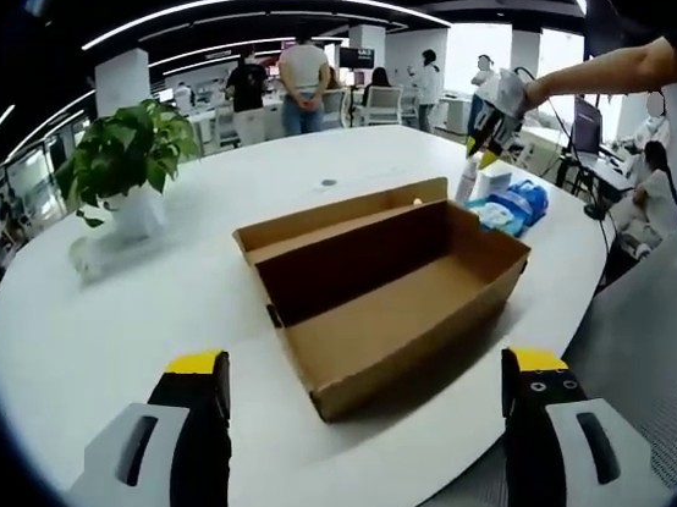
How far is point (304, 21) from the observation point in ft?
13.577

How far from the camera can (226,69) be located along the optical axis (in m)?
4.818

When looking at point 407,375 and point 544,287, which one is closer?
point 407,375

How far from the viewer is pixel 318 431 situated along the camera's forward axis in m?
0.204

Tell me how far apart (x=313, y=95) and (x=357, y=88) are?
1765mm

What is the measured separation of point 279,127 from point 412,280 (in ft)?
9.838

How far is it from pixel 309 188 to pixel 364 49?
3.811m

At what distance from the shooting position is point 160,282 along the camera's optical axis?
0.366 m

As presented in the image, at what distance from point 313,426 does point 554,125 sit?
5069mm

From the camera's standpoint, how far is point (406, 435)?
19.4 centimetres

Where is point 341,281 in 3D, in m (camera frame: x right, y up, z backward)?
(0.004, -0.035, -0.326)

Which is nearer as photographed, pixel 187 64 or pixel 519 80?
pixel 519 80

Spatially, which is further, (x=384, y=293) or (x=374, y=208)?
(x=374, y=208)

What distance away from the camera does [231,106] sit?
2.390m

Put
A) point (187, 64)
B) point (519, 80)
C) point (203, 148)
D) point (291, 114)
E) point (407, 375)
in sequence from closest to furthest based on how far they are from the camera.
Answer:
point (407, 375)
point (519, 80)
point (291, 114)
point (203, 148)
point (187, 64)

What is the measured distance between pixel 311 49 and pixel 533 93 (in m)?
2.130

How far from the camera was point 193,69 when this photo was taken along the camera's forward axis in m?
4.359

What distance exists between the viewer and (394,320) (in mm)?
301

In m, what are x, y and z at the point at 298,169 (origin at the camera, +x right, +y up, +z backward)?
(-0.120, 0.244, -0.725)

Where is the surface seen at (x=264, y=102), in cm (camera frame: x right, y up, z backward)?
(-98.3, 187.2, -276.2)

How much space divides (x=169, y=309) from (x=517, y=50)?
576.7 centimetres

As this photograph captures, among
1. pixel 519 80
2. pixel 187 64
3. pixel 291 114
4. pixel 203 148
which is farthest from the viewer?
pixel 187 64

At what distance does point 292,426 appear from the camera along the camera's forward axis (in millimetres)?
208
